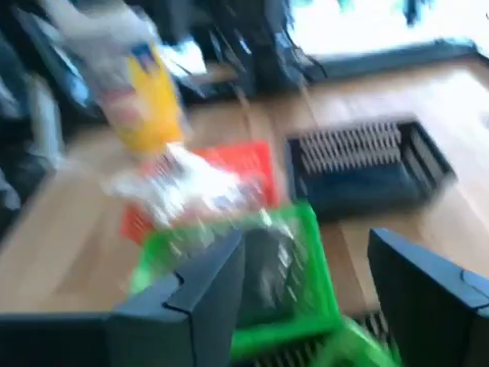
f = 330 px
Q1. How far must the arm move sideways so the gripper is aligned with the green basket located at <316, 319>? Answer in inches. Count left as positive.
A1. -0.5

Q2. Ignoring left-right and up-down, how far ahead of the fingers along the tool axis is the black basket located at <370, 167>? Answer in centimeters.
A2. 28.9

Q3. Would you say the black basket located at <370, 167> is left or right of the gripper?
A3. right

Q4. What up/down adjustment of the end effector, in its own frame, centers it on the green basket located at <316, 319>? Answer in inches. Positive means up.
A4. -4.2

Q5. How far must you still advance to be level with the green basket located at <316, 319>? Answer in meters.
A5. 0.078

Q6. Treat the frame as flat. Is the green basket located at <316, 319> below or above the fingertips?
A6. below

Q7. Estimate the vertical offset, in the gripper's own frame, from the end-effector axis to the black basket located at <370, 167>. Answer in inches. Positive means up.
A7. -2.7

